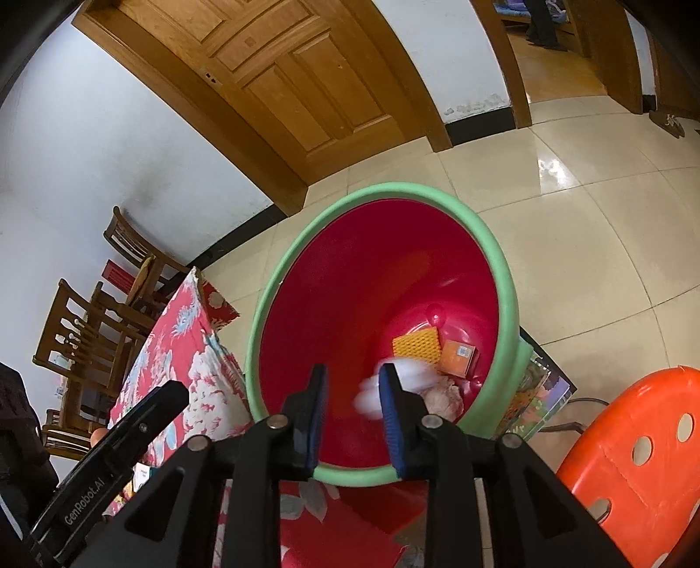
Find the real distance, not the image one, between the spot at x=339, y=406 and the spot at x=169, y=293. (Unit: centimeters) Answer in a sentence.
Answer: From the spot at x=339, y=406 to the spot at x=169, y=293 it is 239.1 cm.
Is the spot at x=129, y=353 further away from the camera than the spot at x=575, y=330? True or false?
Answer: true
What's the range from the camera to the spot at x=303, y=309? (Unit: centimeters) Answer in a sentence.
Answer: The spot at x=303, y=309 is at a depth of 30.5 cm.
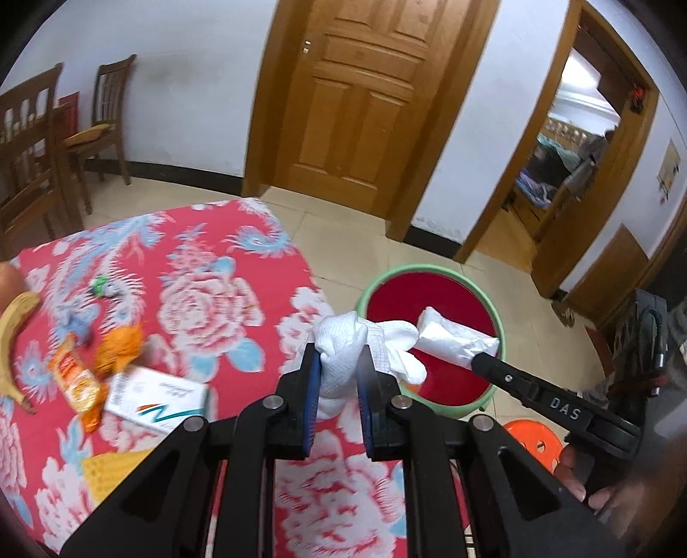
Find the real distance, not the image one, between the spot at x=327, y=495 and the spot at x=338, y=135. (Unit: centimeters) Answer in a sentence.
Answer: From the spot at x=327, y=495 to the spot at x=338, y=135 it is 154.5 cm.
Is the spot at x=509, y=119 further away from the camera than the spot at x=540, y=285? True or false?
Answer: false
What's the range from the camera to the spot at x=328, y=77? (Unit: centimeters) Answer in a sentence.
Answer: The spot at x=328, y=77 is at a depth of 109.3 cm.
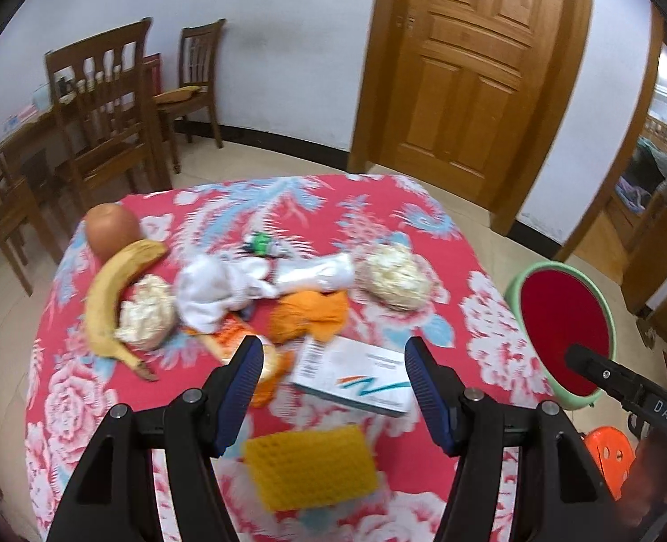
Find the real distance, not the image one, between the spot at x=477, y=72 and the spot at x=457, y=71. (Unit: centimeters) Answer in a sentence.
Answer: From the spot at x=477, y=72 to the spot at x=457, y=71 it is 10.8 cm.
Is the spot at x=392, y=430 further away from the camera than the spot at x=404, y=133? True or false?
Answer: false
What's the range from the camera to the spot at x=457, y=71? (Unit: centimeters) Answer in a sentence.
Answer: The spot at x=457, y=71 is at a depth of 103.0 cm.
